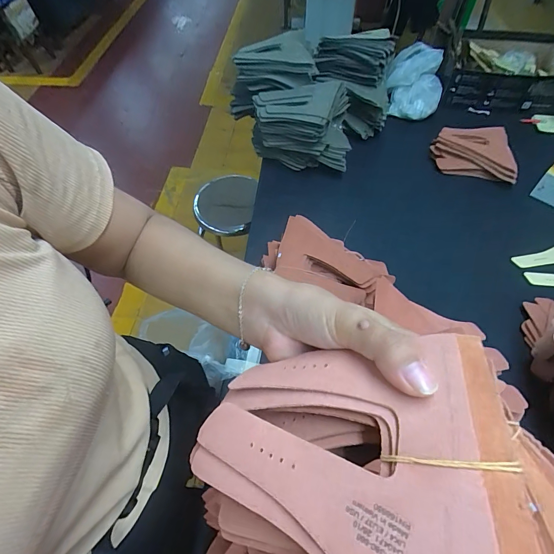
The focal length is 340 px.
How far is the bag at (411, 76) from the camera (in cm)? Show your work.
Edges: (415, 42), (415, 120)
True span ~ 21.6 cm
Apparent span = 120 - 42 = 78 px
Distance = focal length * true span / apparent span = 340 * 21.6 / 78 = 94.2 cm
